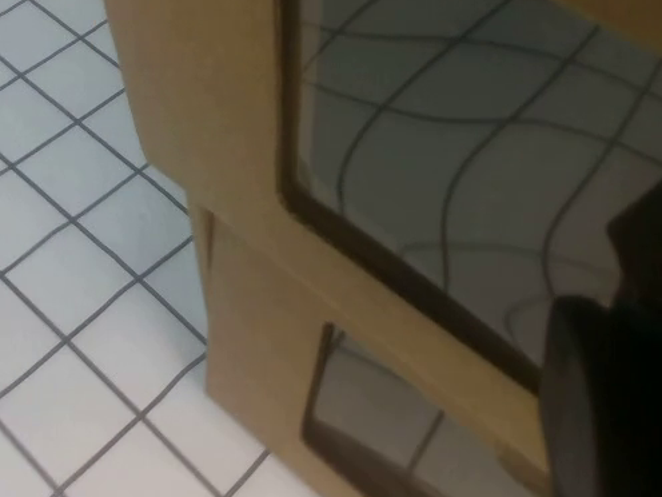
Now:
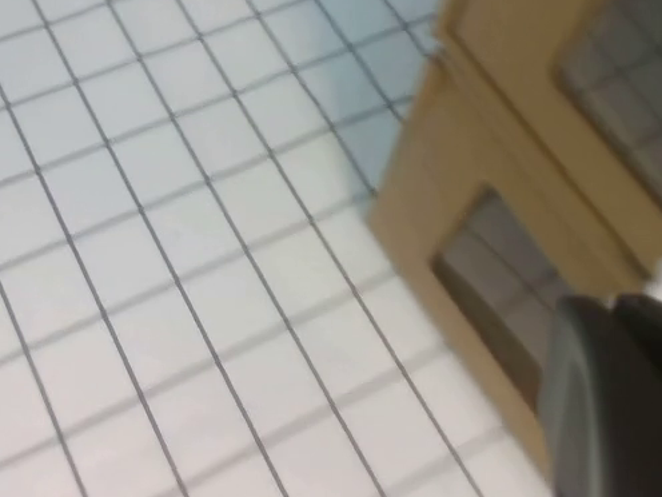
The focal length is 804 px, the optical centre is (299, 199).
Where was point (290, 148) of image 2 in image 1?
[88, 323]
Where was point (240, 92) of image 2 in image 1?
[8, 270]
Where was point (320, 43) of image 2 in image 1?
[99, 175]
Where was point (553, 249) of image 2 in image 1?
[445, 398]
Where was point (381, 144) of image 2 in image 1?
hidden
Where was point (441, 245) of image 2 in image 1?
[305, 408]
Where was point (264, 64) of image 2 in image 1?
[32, 224]
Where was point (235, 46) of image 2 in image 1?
out of view
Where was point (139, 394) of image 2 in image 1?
out of view
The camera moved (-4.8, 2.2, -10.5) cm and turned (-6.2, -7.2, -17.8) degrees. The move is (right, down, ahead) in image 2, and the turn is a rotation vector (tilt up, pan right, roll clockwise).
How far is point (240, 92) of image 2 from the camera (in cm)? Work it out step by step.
In image 1: (8, 270)
Lens distortion: small
With the camera's turn undone = (8, 270) rotated by (6.2, 7.2, 17.8) degrees = (122, 109)
Parallax in x = 122 − 240 = -118 px
Pixels from centre = 122 − 299 = -177 px
Depth = (focal length × move right − pixels from centre × move ahead) / parallax = (804 × (-4.8) − (-177) × (-10.5)) / (-118) = (-3859.2 − 1858.5) / (-118) = -5717.7 / (-118) = 48.5 cm
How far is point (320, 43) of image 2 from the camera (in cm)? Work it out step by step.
In image 1: (99, 175)
Lens distortion: small
With the camera's turn undone = (99, 175) rotated by (6.2, 7.2, 17.8) degrees = (230, 46)
Parallax in x = 230 − 320 = -90 px
Pixels from centre = 230 − 299 = -69 px
Depth = (focal length × move right − pixels from centre × move ahead) / parallax = (804 × (-4.8) − (-69) × (-10.5)) / (-90) = (-3859.2 − 724.5) / (-90) = -4583.7 / (-90) = 50.9 cm
